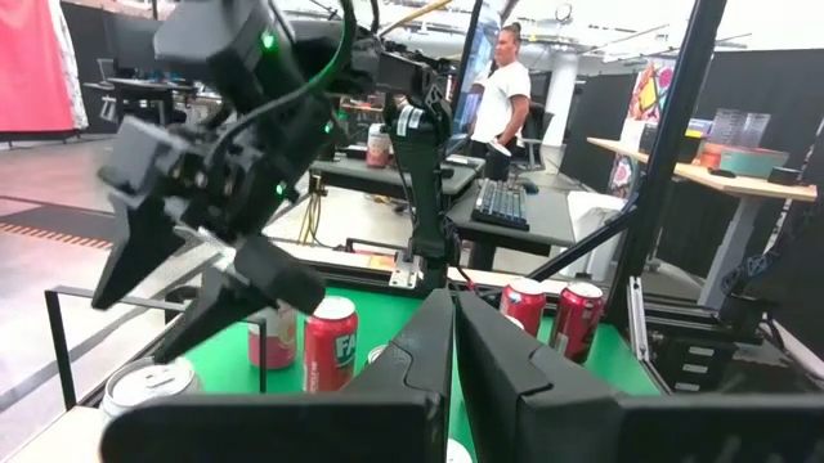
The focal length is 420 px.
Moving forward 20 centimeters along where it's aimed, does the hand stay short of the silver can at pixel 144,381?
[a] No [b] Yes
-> a
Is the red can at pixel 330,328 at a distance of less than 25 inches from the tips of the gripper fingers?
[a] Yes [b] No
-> a
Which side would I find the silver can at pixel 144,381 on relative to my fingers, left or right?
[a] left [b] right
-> a
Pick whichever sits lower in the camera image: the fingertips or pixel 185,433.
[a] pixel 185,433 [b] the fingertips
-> a
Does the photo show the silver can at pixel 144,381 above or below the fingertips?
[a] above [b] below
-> b
